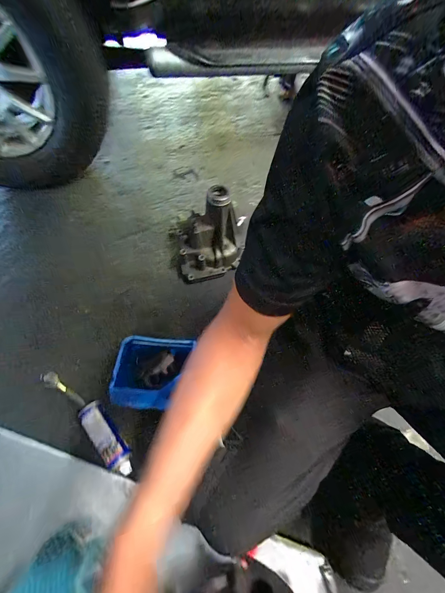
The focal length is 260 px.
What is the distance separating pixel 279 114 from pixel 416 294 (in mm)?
1603

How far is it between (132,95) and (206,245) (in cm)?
107.3

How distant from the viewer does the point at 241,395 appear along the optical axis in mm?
326

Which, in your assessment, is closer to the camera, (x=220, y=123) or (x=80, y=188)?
(x=80, y=188)

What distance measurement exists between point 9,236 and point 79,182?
13.01 inches

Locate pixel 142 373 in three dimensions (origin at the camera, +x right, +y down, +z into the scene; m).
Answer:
(-0.190, 0.181, 0.609)

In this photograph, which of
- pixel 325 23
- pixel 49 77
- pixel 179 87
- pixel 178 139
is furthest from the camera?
pixel 179 87

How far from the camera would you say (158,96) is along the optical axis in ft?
4.737

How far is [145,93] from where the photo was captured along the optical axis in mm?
1406

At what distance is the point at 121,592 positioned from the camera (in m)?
0.203

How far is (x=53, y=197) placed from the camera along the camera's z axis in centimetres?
107.6

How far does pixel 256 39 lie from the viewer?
0.915 m

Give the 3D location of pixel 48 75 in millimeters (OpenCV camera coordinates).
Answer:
(-454, -577, 675)

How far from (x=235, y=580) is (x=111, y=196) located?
113.3cm

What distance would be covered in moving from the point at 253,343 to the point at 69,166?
1.058 m

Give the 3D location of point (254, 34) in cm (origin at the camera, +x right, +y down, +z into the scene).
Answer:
(11.1, -91.4, 90.2)

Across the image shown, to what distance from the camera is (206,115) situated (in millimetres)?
1429

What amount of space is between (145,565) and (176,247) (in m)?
0.734

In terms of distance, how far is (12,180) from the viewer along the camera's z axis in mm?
968

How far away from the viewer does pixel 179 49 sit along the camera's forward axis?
2.212 ft

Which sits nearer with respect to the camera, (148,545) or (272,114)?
(148,545)

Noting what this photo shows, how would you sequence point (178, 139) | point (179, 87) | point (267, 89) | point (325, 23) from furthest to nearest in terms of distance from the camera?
point (267, 89) > point (179, 87) > point (178, 139) > point (325, 23)

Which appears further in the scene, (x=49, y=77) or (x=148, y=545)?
(x=49, y=77)
